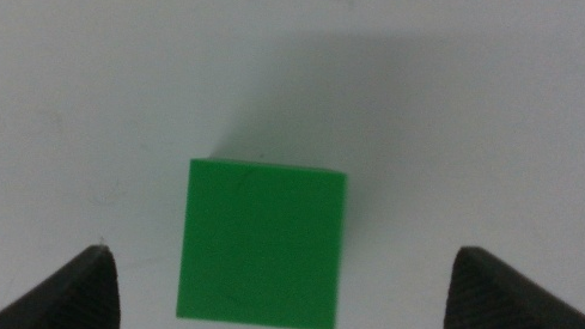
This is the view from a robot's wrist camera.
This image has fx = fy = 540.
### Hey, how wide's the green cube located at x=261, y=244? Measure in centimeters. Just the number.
4.9

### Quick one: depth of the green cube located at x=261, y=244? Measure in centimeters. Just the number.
16.5

